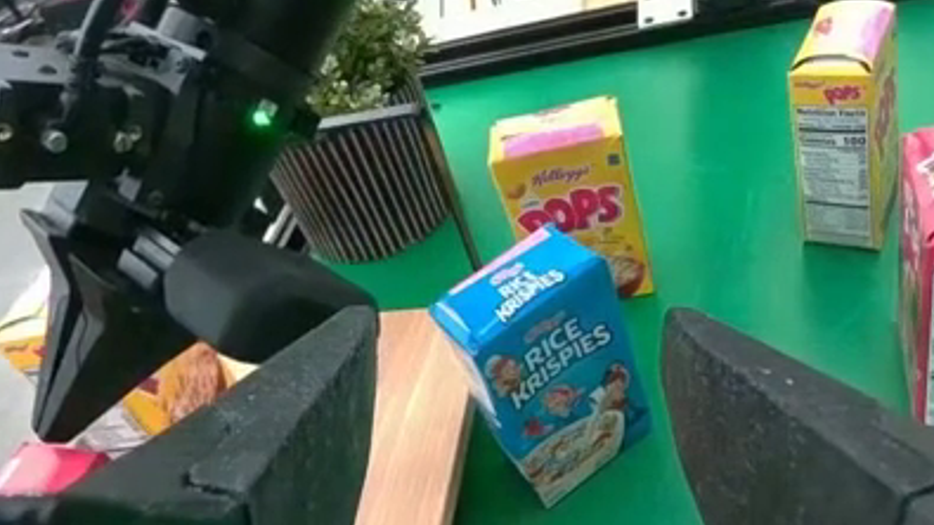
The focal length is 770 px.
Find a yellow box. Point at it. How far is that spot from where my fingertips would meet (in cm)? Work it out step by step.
Where the fingertips would meet: at (522, 339), depth ≈ 11.0 cm
Yellow box: at (556, 159), depth ≈ 41.4 cm
Forward = object depth − fingertip depth = 41.4 − 11.0 = 30.4 cm
Right of the fingertips ≈ 4.7 cm
Down from the fingertips ≈ -4.4 cm
Straight-line distance = √(forward² + right² + down²) = √(30.4² + 4.7² + (-4.4)²) = 31.1 cm
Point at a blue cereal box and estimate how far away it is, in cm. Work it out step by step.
Position in the image: (530, 318)
Edges: (480, 410), (620, 317)
Size in the image = √((620 − 480)² + (410 − 317)²) = 168 px
Physical size ≈ 7.6 cm
Depth = focal length × physical size ÷ size in the image = 770 × 7.6 ÷ 168 = 34.8 cm
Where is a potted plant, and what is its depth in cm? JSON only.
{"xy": [362, 176], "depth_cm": 53.9}
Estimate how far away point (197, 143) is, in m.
0.251
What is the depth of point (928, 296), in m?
0.302
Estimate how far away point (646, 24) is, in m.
0.708
